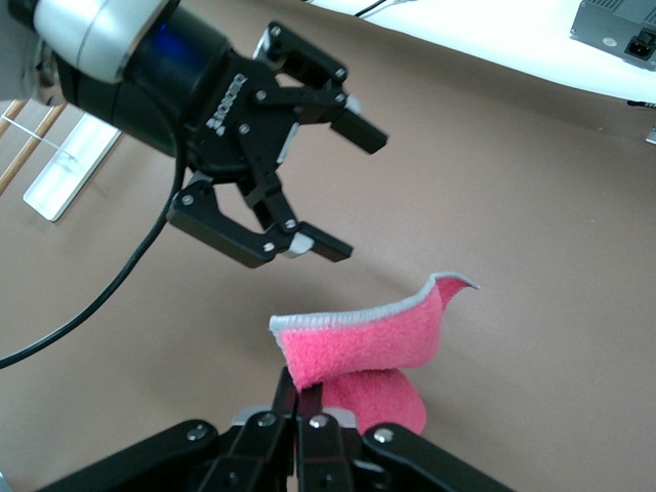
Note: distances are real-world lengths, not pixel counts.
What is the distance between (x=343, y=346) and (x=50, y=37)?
0.744 feet

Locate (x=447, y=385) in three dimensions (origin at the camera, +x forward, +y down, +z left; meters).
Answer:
(0.469, 0.164, -0.139)

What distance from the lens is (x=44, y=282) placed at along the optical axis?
0.698 m

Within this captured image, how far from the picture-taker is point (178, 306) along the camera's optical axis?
60.5 centimetres

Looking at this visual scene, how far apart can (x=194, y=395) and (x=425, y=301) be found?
48.3cm

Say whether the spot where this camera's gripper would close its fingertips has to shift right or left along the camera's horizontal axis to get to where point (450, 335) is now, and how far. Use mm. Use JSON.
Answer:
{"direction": "right", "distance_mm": 158}

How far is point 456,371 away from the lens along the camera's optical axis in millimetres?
471

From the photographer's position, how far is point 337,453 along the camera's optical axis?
10.0 cm

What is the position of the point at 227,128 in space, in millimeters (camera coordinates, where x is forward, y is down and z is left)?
(253, -76, 66)

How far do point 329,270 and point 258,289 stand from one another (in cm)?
10.9

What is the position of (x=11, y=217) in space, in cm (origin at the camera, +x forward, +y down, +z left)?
(77.4, -5.9, 62.8)

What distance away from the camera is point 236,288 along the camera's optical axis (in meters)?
0.587

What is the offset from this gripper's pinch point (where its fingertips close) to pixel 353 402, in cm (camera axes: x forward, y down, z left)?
(0.7, 0.7, -2.1)

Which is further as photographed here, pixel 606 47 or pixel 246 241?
pixel 606 47

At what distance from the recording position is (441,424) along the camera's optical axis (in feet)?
1.503

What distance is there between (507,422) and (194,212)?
1.340 ft

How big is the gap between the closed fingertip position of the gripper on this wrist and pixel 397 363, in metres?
0.042

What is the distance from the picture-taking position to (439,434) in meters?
0.456

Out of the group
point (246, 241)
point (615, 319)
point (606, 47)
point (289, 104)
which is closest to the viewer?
point (246, 241)

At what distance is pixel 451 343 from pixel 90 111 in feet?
1.413

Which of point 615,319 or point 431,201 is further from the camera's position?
point 431,201

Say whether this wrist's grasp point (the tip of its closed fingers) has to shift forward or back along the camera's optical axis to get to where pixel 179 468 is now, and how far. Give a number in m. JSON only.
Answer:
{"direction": "back", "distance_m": 0.064}

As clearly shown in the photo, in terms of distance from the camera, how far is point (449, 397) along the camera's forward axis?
0.464 meters

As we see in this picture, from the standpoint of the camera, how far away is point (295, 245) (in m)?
0.258

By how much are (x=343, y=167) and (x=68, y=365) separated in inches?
21.25

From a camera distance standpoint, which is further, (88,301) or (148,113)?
(88,301)

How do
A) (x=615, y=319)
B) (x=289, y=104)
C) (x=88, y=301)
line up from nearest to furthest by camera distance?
(x=289, y=104) < (x=615, y=319) < (x=88, y=301)
